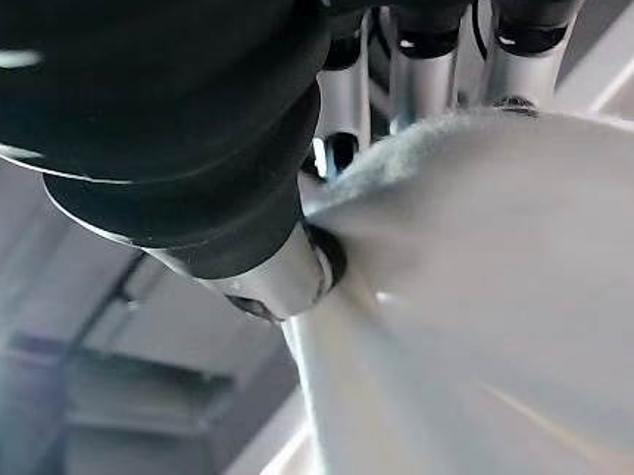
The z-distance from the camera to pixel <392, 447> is 4.5 inches.
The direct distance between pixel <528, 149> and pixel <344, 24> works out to 2.1 inches.
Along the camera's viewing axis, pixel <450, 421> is 4.5 inches out.
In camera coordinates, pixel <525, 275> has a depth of 4.6 inches.
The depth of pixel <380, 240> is 4.9 inches.
